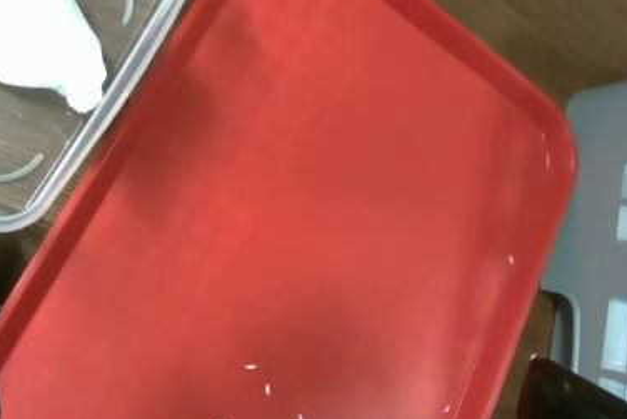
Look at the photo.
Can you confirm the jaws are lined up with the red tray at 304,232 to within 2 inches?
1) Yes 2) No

2

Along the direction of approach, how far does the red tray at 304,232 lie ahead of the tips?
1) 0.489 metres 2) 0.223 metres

2

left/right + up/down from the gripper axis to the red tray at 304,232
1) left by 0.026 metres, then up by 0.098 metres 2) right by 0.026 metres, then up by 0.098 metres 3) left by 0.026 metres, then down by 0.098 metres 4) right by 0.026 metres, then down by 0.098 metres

4

